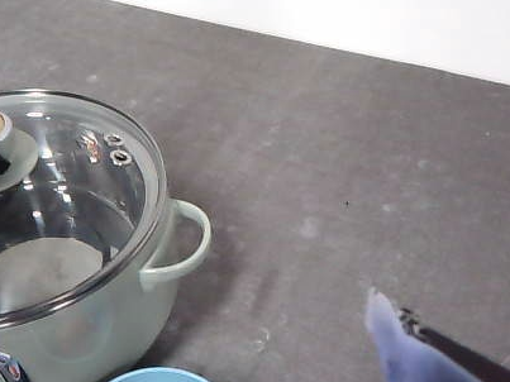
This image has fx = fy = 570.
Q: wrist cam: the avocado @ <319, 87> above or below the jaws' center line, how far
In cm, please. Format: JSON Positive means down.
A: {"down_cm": null}
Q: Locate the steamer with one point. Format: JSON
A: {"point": [89, 338]}
